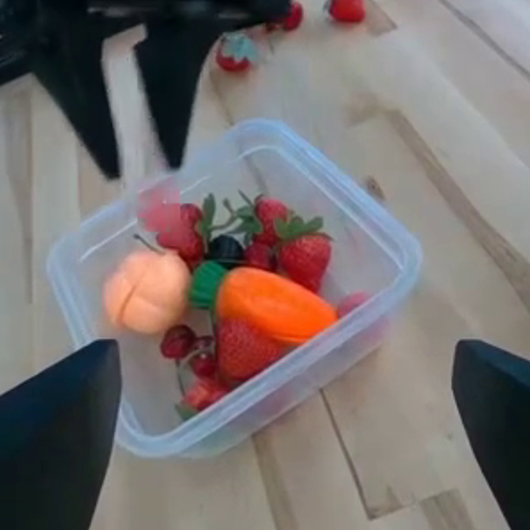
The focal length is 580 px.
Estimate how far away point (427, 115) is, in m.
0.425
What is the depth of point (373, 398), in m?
0.305
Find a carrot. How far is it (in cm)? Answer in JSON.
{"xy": [248, 295], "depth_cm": 32.3}
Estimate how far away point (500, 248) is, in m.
0.339
